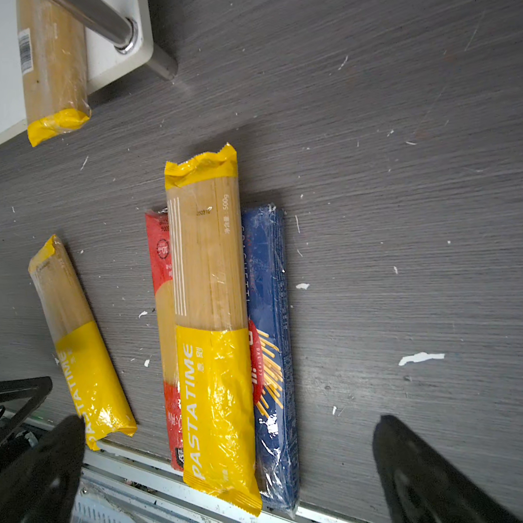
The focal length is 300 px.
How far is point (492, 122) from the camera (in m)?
0.225
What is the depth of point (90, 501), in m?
0.469
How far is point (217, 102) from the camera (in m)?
0.329
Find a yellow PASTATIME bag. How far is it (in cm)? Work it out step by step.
Pixel: (98, 396)
Edges: (39, 250), (110, 432)
Span in the image = sqrt((110 - 39)^2 + (432 - 250)^2) = 195 px
Real span ≈ 26.7 cm
Distance = focal length * real span / span in the image = 300 * 26.7 / 195 = 41.1 cm
